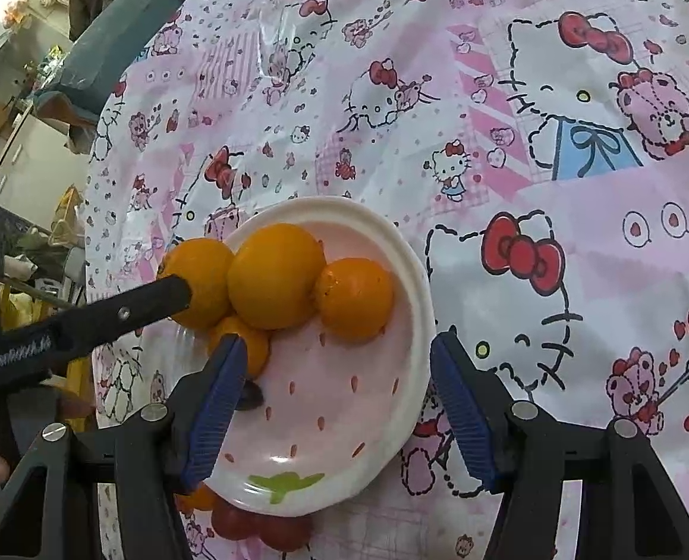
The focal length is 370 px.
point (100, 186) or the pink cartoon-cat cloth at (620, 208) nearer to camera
The nearer one is the pink cartoon-cat cloth at (620, 208).
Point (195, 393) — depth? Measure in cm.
8.7 centimeters, roughly.
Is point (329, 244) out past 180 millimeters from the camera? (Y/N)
Y
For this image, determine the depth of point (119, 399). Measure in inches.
It's roughly 11.5 inches from the lens.
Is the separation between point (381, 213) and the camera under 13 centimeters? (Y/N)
N
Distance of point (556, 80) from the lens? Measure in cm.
Roughly 16.8 centimeters.
